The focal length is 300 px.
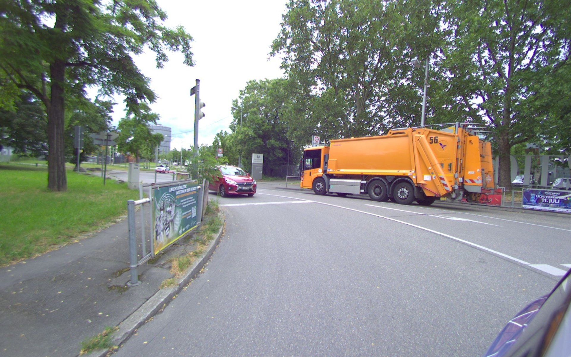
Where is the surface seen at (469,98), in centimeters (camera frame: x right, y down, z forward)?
(1266, -493, 1987)

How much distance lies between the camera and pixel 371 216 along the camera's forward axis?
901cm

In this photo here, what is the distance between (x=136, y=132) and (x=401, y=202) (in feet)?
175

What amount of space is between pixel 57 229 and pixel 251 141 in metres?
30.4

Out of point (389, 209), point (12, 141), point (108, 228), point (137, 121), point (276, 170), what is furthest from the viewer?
point (137, 121)

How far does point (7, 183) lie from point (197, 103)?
9058 mm

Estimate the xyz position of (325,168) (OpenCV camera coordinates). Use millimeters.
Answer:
(2557, -348, 17314)

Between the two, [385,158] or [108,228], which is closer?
[108,228]

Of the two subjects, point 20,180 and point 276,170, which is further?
point 276,170

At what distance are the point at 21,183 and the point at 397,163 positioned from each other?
15.5 meters

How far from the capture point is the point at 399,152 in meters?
13.7

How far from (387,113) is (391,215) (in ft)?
65.5

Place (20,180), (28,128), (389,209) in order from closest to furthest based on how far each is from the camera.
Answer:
(389,209) < (20,180) < (28,128)

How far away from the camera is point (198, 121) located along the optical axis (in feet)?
26.1

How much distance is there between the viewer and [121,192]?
10.6m

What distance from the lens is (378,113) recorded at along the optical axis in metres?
25.2

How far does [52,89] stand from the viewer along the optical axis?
980cm

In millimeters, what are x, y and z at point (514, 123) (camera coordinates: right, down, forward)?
(15317, -3247, 19393)

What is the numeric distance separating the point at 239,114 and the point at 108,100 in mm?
28747

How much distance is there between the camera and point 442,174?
39.3ft

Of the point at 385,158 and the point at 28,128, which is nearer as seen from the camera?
the point at 385,158

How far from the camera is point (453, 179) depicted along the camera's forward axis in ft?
38.8

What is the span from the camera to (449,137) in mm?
12157
